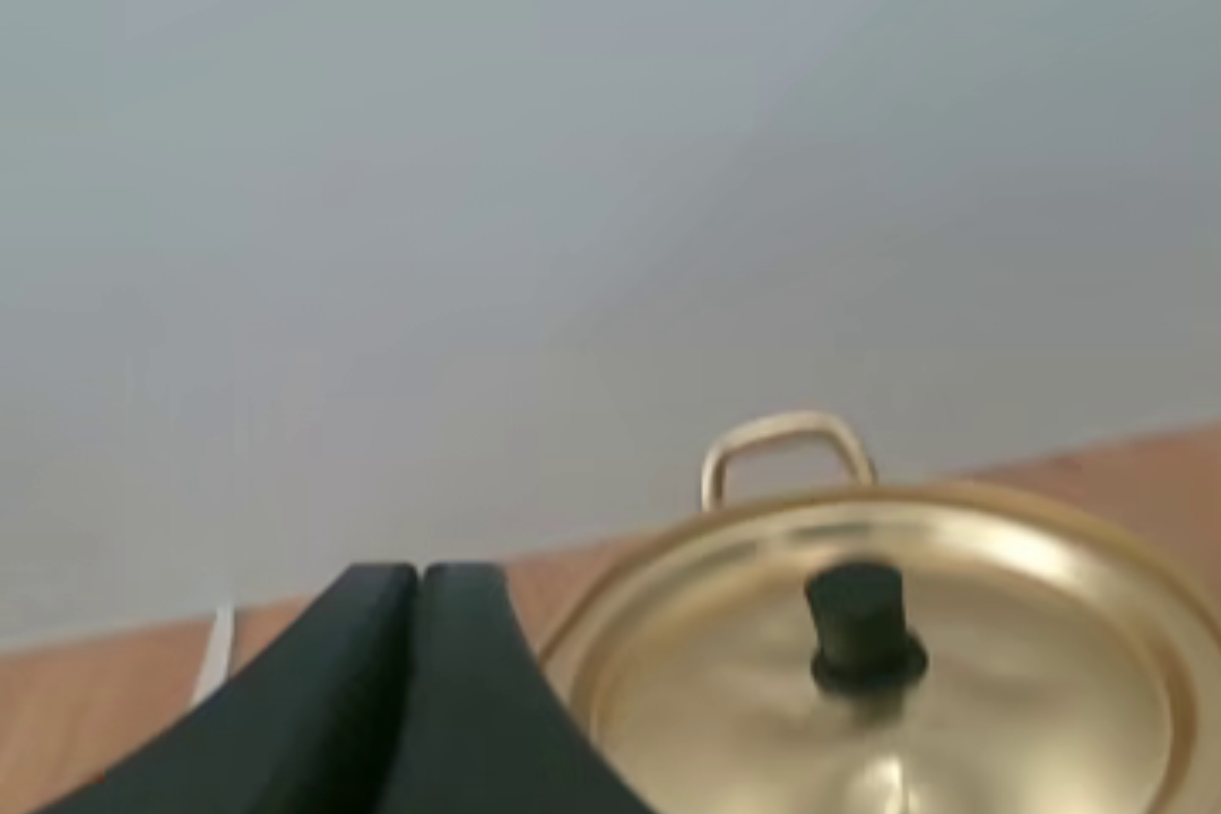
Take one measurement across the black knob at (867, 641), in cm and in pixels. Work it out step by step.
Actual size ≈ 3.1 cm
Opposite edges: (861, 560), (872, 695)
Size in the image = sqrt((872 - 861)^2 + (695 - 560)^2) = 135 px
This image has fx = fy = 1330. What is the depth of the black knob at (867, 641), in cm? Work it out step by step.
Depth = focal length * actual size / size in the image = 1330 * 3.1 / 135 = 30.5 cm
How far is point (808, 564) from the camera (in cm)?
36.9
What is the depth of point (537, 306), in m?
0.49
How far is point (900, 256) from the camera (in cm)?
48.8
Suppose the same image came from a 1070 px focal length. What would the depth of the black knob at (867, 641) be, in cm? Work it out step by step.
Depth = focal length * actual size / size in the image = 1070 * 3.1 / 135 = 24.6 cm
